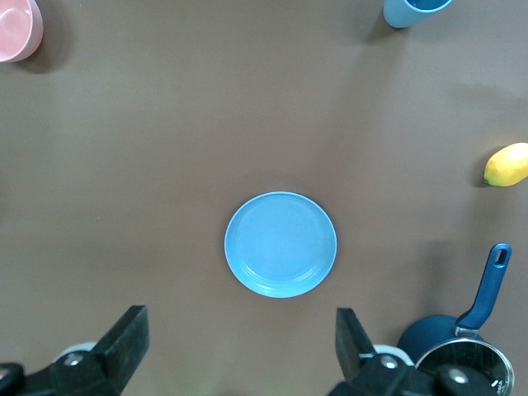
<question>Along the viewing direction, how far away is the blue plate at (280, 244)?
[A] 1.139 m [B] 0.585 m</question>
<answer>B</answer>
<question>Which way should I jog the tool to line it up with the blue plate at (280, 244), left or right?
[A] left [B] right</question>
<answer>B</answer>
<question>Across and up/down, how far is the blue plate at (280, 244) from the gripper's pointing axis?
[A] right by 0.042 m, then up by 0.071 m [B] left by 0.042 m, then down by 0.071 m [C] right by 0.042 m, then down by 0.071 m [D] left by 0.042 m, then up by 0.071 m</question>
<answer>C</answer>
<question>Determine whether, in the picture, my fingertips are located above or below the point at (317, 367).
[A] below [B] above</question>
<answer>B</answer>
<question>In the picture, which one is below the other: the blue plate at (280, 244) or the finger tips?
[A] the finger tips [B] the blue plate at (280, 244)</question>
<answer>A</answer>
